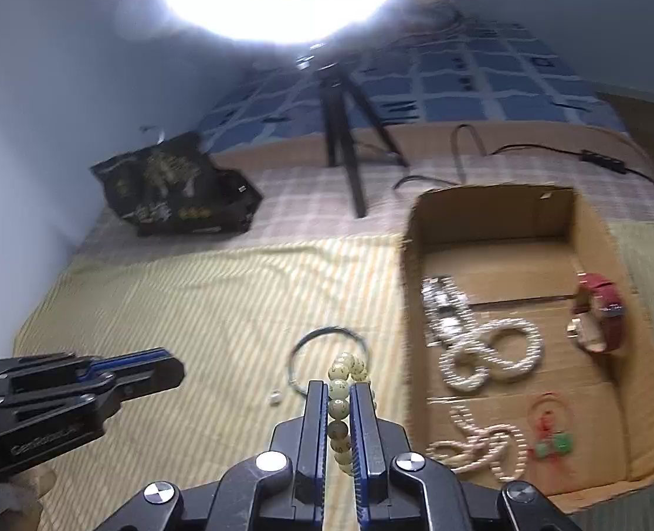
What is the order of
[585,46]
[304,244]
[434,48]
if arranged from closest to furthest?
[304,244] → [434,48] → [585,46]

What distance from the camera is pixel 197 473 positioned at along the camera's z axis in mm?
255

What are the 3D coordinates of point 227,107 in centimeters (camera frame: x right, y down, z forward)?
(-28.0, -45.3, 92.9)

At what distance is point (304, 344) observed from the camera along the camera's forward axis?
1.039 ft

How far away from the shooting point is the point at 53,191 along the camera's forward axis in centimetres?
53.2

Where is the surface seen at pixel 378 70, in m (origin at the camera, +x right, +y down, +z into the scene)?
(0.129, -0.502, 0.822)

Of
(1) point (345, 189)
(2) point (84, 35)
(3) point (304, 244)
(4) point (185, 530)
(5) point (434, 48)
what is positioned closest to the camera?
(4) point (185, 530)

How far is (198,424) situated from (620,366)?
14.17 inches

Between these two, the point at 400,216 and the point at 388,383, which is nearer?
the point at 388,383

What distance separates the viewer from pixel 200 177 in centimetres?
40.8

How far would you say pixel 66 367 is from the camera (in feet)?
0.528

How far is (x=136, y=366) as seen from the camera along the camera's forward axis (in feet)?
0.550

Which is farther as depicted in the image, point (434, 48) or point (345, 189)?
point (434, 48)

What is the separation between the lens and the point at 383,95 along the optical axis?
2.293 feet

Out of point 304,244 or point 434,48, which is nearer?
point 304,244

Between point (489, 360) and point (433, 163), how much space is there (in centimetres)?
29.8

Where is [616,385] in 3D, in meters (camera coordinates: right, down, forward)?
(0.224, 0.088, 0.200)

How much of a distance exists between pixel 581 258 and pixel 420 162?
0.254 m

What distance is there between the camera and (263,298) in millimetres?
367

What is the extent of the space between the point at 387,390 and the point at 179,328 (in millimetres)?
240

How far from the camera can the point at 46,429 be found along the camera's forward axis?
9.7 centimetres

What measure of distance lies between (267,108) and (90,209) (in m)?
0.462

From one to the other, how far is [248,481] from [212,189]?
39.1 centimetres
